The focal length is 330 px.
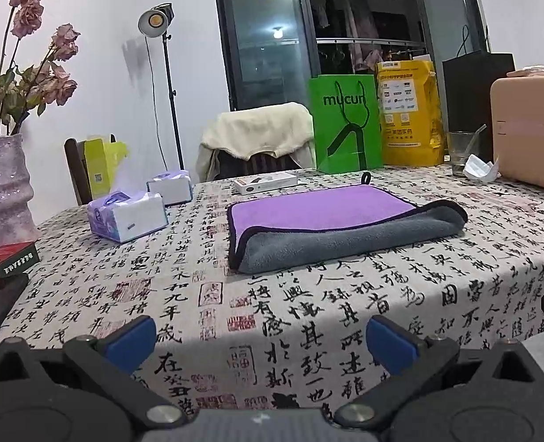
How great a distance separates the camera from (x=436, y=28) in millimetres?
2198

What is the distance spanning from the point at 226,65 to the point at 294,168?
99.9 cm

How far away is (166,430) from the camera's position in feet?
0.17

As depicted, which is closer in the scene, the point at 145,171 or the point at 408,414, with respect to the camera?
the point at 408,414

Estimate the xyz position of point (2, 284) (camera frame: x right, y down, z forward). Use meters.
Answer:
(-0.373, 0.083, 0.339)

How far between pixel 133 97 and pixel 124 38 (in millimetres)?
393

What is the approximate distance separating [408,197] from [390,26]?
12.143 feet

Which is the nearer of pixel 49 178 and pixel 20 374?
pixel 20 374

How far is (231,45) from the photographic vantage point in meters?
2.10

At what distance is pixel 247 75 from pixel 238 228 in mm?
2050

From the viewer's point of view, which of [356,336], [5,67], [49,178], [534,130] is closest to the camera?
[356,336]

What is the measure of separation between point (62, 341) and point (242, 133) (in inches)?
59.14

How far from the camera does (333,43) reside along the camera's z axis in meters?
2.90

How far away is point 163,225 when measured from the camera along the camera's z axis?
1.762 feet

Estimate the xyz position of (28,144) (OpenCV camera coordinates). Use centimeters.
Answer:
(-69.0, -22.9, 73.4)

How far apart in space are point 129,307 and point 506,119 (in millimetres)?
772

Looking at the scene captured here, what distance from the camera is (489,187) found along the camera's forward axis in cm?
56.7

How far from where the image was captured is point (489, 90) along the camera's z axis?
63.1cm

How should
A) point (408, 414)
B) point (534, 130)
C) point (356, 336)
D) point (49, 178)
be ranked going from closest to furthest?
point (408, 414), point (356, 336), point (534, 130), point (49, 178)

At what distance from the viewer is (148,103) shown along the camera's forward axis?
182.0 cm

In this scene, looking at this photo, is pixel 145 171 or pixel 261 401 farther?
pixel 145 171

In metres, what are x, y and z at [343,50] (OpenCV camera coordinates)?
(0.745, -1.758, 3.024)

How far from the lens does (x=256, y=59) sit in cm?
220.7
